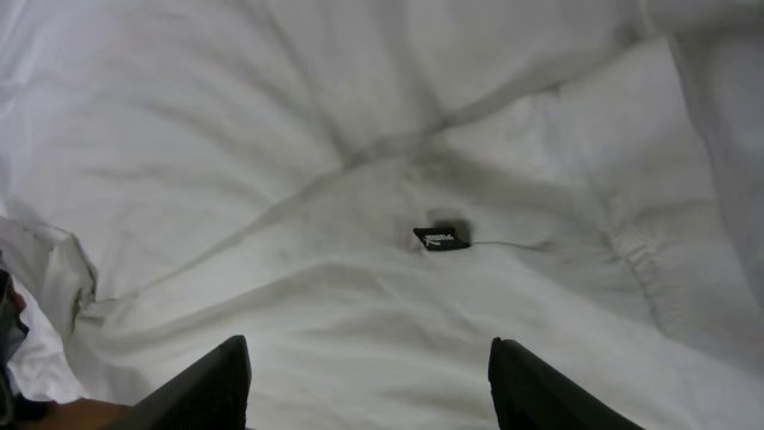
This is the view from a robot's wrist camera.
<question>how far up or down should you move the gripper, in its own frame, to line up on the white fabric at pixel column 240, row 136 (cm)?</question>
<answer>up: 2.6 cm</answer>
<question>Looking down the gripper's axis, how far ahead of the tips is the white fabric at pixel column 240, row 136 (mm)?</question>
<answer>around 118 mm</answer>
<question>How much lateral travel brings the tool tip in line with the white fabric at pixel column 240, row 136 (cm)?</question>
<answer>left: 6.9 cm</answer>
